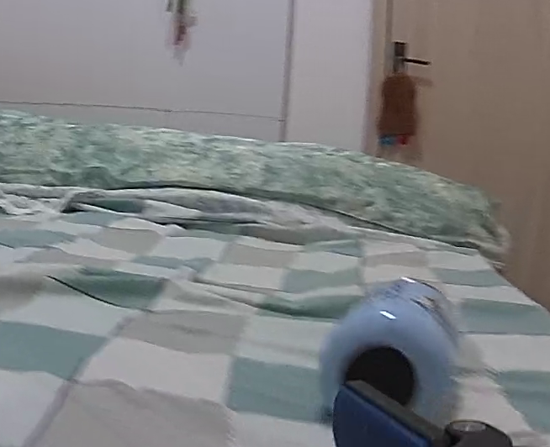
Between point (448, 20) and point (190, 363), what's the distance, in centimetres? 216.1
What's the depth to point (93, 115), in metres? 2.354
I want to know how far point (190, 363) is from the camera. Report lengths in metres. 0.442
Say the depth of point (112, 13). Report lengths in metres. 2.308
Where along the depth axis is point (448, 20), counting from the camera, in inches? 89.4
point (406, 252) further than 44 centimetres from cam Yes.
